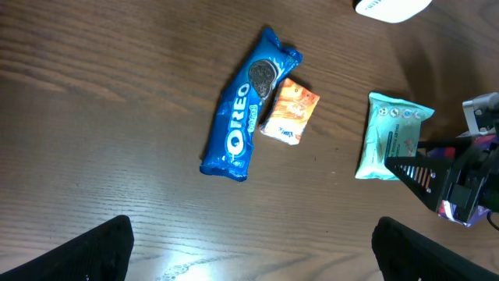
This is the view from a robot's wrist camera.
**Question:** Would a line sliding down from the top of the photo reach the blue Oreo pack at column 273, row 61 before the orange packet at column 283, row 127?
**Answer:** yes

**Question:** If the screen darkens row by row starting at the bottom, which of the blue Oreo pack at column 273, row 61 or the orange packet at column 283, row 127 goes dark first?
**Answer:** the orange packet

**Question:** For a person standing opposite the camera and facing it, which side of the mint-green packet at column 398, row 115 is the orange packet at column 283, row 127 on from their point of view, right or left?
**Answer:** right

